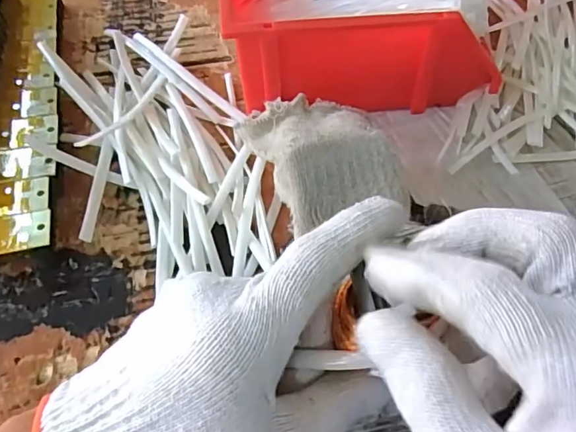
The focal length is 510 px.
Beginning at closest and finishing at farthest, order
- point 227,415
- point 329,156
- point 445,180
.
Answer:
point 227,415, point 329,156, point 445,180

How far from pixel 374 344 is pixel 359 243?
4.1cm

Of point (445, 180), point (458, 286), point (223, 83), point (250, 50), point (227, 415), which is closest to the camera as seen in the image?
point (458, 286)

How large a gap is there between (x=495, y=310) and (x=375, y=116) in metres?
0.360

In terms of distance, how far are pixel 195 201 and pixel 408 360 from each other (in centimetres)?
28.3

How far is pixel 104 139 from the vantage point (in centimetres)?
45.5

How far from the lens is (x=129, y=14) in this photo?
0.578m

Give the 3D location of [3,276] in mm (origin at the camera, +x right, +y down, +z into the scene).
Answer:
(-214, 46, 418)

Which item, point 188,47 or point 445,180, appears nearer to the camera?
point 445,180

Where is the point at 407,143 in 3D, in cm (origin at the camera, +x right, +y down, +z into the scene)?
(11.6, -6.9, 47.7)

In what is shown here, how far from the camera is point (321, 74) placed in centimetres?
44.9

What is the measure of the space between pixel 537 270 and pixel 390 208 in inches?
2.59

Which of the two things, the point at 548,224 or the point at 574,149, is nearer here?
the point at 548,224

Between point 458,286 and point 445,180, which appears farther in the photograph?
point 445,180

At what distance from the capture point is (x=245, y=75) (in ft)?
1.435

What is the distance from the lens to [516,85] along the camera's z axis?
0.494 meters

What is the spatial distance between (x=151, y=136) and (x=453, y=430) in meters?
0.368

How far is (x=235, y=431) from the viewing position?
0.194 metres

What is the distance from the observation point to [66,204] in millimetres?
453

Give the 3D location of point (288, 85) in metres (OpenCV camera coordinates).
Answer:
(0.002, -0.114, 0.445)

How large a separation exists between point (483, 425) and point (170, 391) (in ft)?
0.359

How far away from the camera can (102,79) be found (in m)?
0.521

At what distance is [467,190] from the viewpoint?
0.448m
